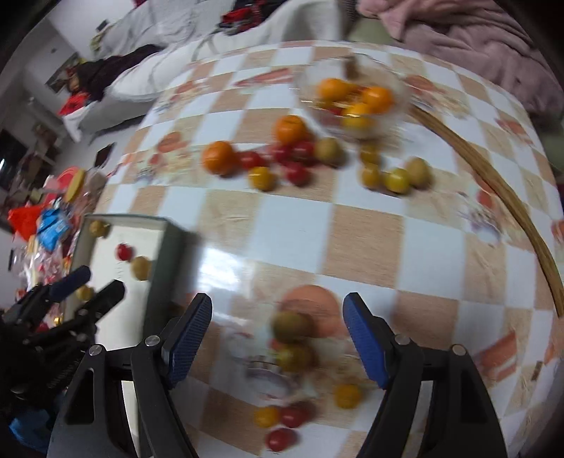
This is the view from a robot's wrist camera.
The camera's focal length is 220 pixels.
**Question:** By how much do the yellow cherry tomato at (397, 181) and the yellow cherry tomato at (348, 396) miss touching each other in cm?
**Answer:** 16.0

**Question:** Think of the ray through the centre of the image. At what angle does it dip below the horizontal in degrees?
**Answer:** 66

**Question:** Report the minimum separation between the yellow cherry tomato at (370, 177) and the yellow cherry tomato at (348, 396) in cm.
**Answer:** 16.1

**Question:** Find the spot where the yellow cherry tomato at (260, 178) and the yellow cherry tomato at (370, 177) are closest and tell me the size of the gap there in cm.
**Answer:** 7.9

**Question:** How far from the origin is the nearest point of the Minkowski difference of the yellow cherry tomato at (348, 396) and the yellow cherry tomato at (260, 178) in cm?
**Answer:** 18.1

